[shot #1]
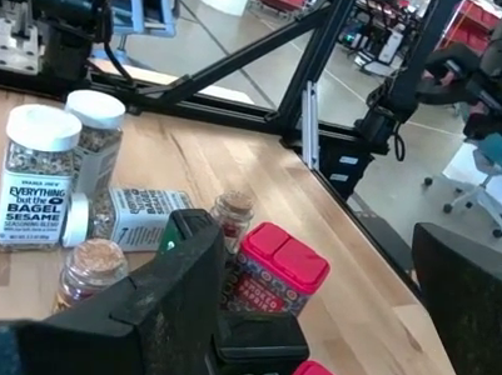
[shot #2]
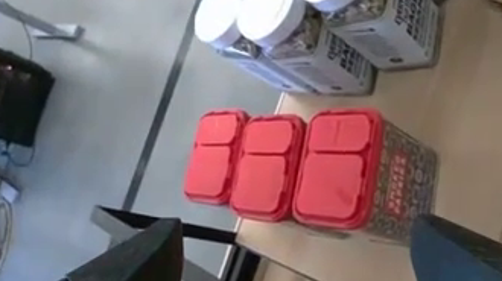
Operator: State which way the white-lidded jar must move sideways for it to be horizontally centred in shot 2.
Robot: left
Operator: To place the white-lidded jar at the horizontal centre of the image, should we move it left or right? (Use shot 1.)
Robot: right
